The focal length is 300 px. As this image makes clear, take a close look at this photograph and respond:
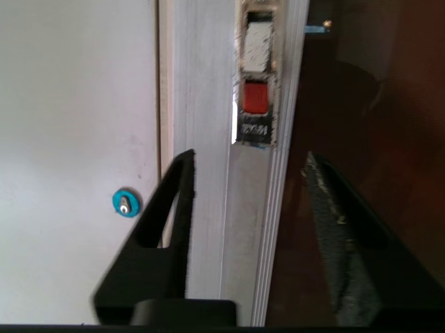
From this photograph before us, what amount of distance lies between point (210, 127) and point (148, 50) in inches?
10.57

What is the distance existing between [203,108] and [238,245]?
0.088 m

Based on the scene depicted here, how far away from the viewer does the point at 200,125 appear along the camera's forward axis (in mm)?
177

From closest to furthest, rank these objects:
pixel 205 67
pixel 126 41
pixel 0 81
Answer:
pixel 205 67 → pixel 126 41 → pixel 0 81

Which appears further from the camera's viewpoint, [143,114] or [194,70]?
[143,114]

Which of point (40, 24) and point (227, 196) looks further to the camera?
point (40, 24)

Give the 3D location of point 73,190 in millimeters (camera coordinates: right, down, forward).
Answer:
(-250, 40, 508)

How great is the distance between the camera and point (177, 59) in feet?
0.559

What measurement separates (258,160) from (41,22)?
0.427 m

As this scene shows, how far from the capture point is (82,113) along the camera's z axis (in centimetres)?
45.6

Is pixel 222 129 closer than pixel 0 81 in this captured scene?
Yes

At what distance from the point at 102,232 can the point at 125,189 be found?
0.343ft

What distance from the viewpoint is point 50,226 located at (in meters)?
0.550

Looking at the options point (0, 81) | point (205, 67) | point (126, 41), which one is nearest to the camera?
point (205, 67)

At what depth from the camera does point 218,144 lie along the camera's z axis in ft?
0.577

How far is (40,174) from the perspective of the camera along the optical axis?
51.7 cm

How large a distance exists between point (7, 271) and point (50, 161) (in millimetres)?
300

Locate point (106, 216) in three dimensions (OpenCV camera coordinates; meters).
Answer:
(-0.193, 0.084, 0.505)

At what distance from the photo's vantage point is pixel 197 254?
0.207 metres

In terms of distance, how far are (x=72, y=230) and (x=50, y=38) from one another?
0.315 meters

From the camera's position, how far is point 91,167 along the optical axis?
481 mm

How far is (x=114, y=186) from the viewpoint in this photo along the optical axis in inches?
18.91

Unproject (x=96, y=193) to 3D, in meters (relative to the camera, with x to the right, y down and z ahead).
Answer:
(-0.204, 0.045, 0.495)
